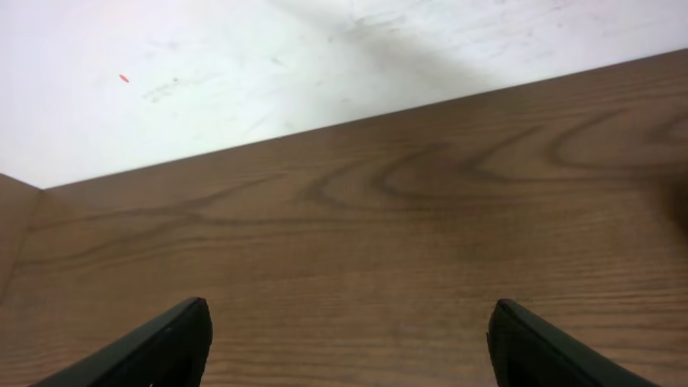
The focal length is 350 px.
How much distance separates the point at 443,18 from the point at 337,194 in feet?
0.763

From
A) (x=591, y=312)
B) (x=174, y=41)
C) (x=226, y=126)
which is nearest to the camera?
(x=591, y=312)

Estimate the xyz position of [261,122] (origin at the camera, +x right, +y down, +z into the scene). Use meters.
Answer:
(-0.118, -0.100, 0.484)

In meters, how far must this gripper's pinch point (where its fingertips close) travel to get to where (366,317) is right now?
0.305

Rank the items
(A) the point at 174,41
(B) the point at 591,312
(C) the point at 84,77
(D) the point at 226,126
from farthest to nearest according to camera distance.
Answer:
(D) the point at 226,126, (C) the point at 84,77, (A) the point at 174,41, (B) the point at 591,312

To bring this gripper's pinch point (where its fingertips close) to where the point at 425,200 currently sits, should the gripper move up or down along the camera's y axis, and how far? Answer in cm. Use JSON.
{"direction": "up", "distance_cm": 2.6}

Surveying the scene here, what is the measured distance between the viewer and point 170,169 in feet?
1.809

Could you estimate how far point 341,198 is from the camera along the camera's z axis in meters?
0.449

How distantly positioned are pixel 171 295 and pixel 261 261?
135 millimetres

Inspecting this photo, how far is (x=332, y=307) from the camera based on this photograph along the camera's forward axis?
15.59 inches

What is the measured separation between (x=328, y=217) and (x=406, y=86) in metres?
0.192

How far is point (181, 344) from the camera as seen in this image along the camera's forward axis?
3.17 inches

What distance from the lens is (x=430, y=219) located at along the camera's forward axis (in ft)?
1.331

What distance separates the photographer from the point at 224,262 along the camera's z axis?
458mm

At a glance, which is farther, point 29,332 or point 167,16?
point 29,332

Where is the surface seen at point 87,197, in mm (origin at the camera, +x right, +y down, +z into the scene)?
(-434, 5, 580)

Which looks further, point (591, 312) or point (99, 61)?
point (99, 61)

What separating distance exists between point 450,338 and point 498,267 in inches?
3.48

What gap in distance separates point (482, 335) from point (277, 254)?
25.0 cm

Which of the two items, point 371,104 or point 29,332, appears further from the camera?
point 29,332

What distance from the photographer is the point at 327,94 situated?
44.1 centimetres

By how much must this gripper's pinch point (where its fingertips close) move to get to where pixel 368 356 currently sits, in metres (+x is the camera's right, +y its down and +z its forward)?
(0.024, 0.137, 0.270)

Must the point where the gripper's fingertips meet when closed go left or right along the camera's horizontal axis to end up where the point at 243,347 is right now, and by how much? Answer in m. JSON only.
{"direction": "left", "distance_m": 0.119}

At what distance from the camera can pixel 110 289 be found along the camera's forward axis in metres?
0.492

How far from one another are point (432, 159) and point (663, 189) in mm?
235

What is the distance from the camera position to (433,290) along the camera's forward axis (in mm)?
374

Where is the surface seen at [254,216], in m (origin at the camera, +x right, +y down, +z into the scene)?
(-0.125, 0.030, 0.474)
